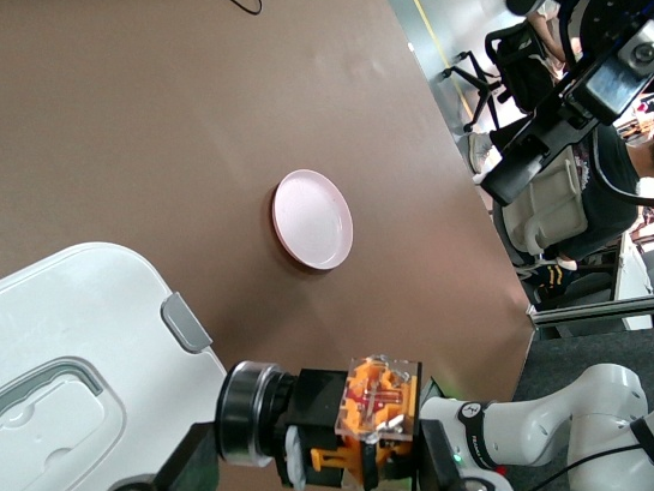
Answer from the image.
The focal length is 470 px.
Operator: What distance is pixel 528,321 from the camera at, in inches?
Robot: 57.0
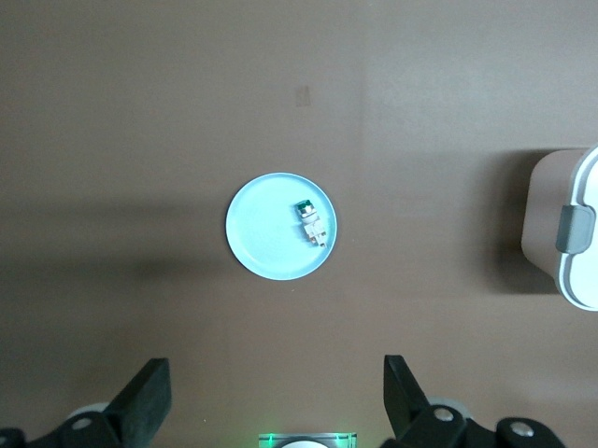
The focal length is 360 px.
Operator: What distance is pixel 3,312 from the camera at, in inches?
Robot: 25.8
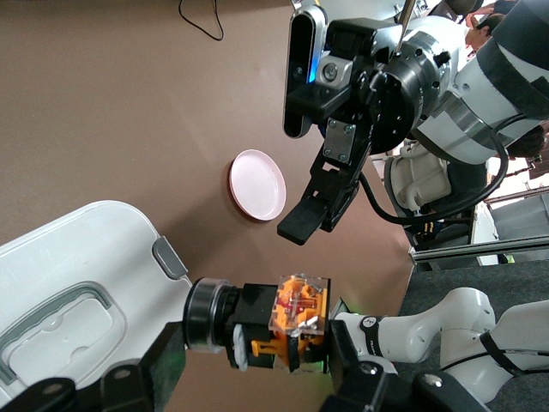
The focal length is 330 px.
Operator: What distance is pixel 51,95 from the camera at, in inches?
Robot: 22.1
